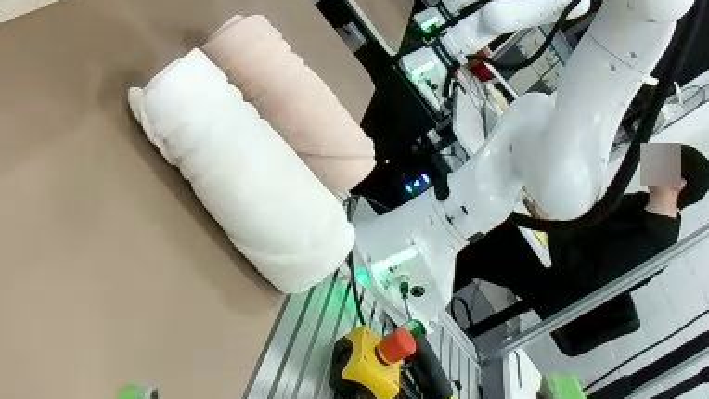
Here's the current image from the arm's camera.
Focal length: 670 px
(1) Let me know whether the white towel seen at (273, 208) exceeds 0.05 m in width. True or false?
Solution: true
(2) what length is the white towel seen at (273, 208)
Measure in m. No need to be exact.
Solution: 0.20 m
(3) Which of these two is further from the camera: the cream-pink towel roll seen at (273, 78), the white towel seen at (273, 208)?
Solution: the cream-pink towel roll
